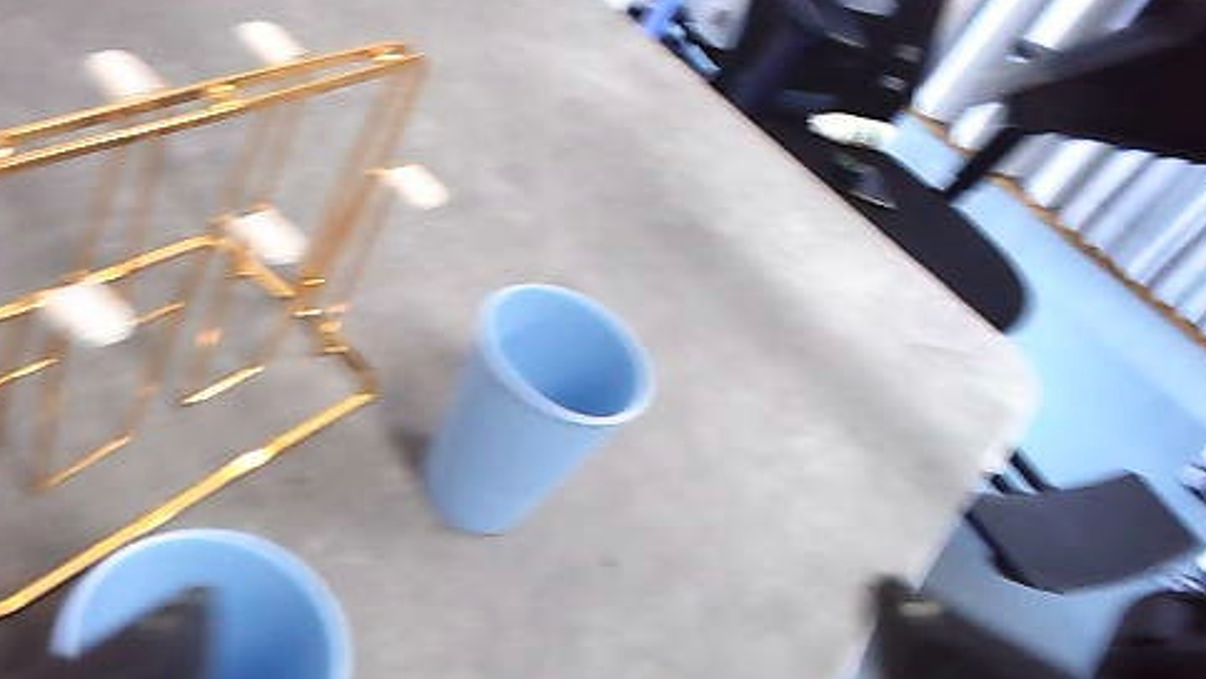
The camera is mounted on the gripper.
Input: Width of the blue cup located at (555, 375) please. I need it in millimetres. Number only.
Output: 70
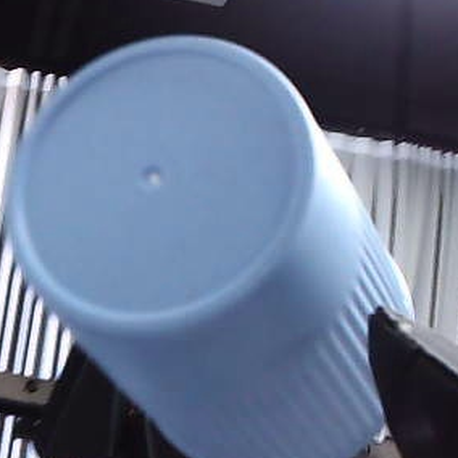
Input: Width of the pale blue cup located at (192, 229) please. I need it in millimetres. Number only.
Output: 66
